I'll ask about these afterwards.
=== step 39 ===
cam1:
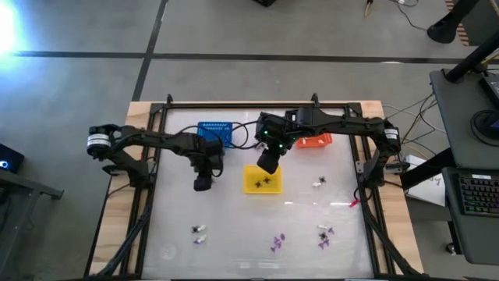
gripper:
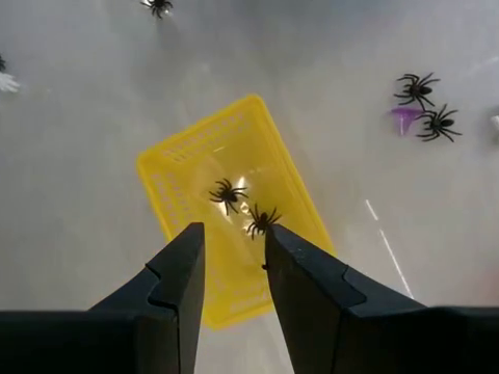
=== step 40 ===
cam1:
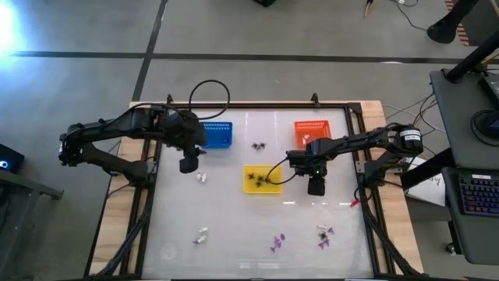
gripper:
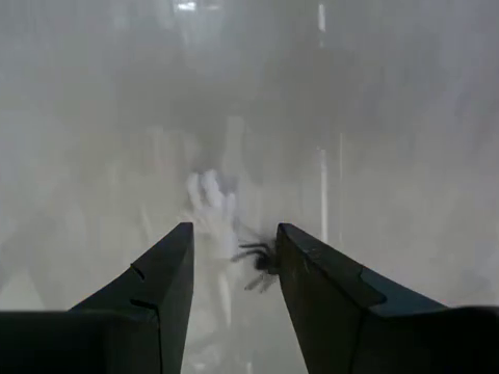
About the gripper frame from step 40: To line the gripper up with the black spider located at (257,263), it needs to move 0.4 in to the right.
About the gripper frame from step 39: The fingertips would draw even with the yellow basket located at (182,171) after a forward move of 8.0 in.
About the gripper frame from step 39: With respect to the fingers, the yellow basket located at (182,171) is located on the left.
